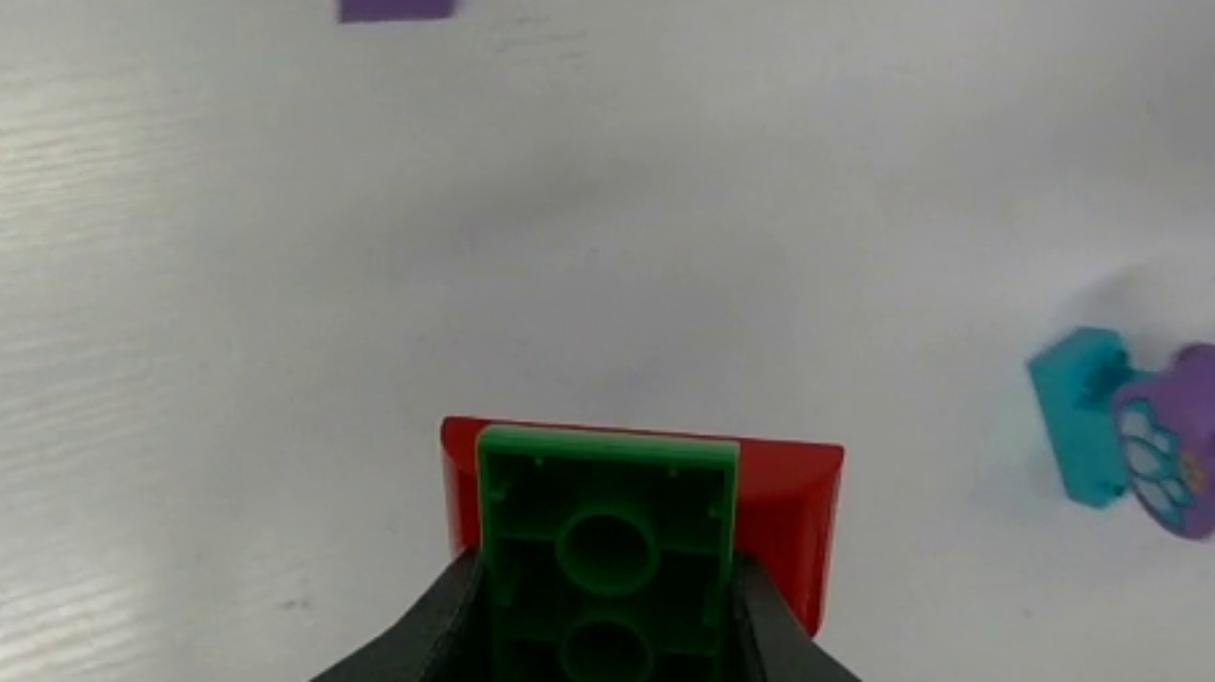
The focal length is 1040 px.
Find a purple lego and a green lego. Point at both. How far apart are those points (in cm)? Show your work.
Purple lego: at (1195, 423), depth ≈ 33.7 cm
Green lego: at (603, 526), depth ≈ 13.4 cm
Offset in the image plane ≈ 18.3 cm
Depth offset = 33.7 - 13.4 = 20.3 cm
Straight-line distance = √(offset in the image plane² + depth offset²) = √(18.3² + 20.3²) = 27.3 cm
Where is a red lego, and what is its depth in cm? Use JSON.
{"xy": [786, 481], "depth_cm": 14.9}
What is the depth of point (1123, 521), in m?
0.436
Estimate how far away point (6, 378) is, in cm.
27.1
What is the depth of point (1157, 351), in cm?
42.4
